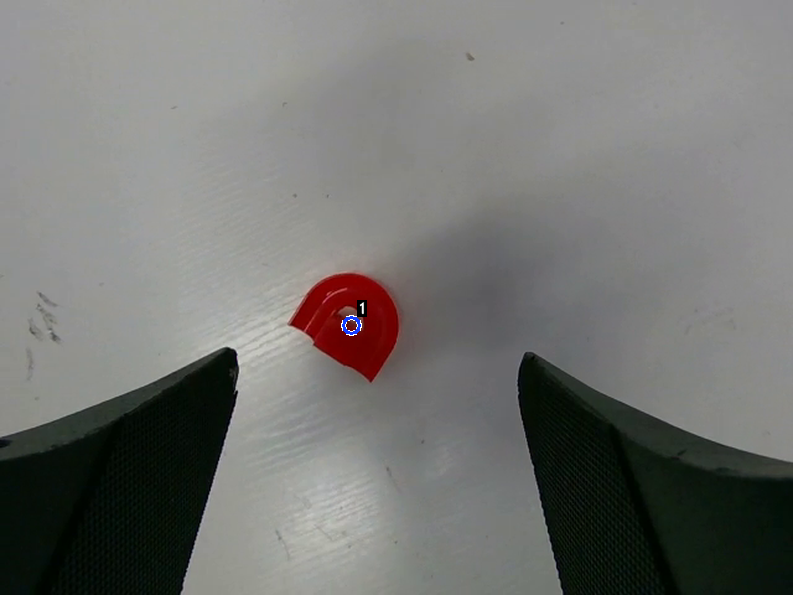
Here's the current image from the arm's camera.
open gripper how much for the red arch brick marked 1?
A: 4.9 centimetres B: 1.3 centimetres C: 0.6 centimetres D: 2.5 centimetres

A

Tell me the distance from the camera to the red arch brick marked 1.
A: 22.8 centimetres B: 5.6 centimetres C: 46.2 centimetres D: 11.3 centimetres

A

